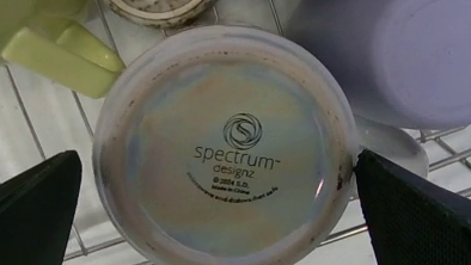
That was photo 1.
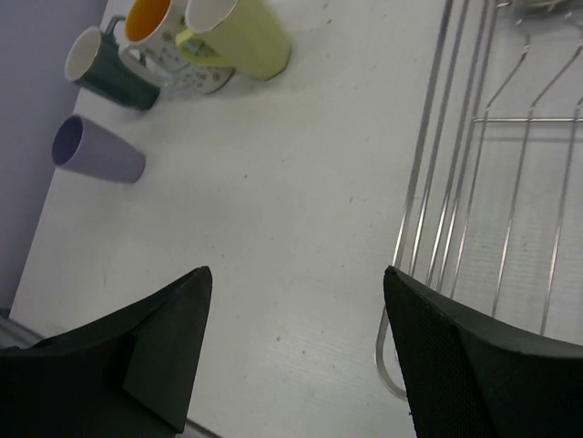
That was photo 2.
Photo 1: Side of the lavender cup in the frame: right.
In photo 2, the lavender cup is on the left.
